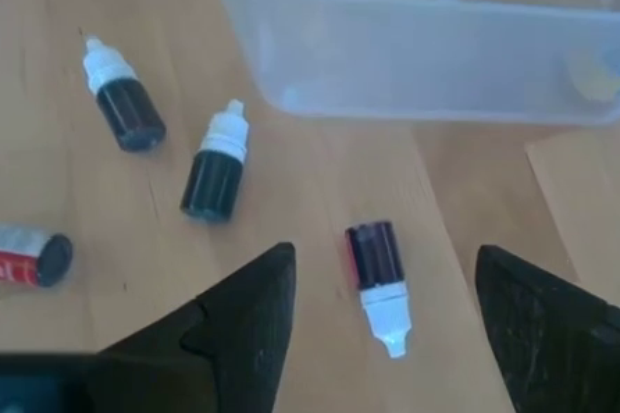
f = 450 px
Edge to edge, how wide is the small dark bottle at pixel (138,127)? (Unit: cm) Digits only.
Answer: 1.7
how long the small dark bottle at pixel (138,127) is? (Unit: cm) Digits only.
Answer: 5.3
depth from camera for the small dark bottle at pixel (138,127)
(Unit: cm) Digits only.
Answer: 16.9
